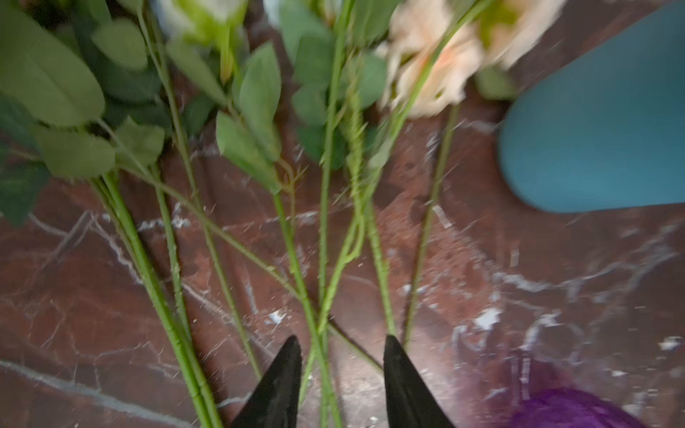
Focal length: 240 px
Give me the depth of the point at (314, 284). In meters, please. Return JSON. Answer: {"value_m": 0.197}
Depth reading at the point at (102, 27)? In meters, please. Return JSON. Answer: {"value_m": 0.172}
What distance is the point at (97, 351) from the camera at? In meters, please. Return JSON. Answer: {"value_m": 0.191}
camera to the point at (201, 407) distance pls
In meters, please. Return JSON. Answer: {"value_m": 0.180}
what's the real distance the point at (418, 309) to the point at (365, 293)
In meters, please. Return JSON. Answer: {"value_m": 0.046}
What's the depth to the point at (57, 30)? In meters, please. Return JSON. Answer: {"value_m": 0.167}
